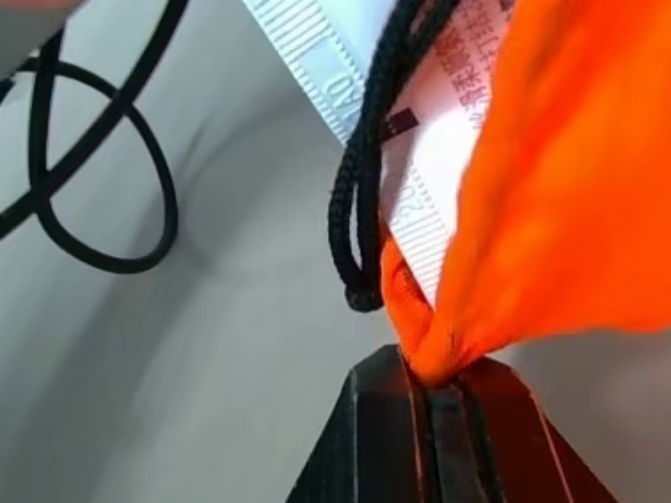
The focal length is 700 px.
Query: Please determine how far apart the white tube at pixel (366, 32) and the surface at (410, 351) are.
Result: 3.7 centimetres
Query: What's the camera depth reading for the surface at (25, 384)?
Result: 27.6 centimetres
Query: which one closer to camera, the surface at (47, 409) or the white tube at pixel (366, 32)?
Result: The white tube at pixel (366, 32)
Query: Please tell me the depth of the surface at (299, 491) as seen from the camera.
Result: 6.7 centimetres
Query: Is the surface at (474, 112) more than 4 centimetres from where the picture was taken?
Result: Yes
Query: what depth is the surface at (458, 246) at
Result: 7.8 centimetres
